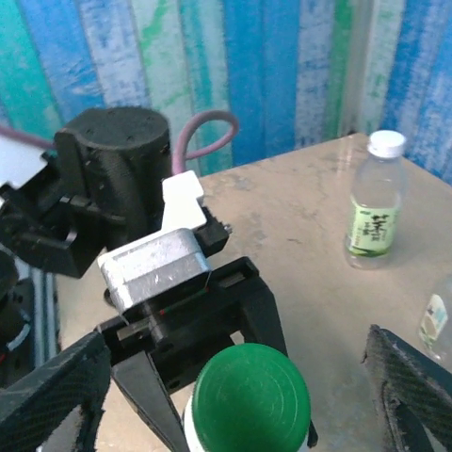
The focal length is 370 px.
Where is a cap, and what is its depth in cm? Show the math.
Position in the image: (250, 396)
Opposite edges: (189, 397), (309, 397)
Span in the image = 309 − 189 = 120 px
True span ≈ 3.9 cm
Distance = focal length × true span ÷ span in the image = 370 × 3.9 ÷ 120 = 12.0 cm
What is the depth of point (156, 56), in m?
0.658
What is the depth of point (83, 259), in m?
0.276
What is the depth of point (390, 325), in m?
0.468
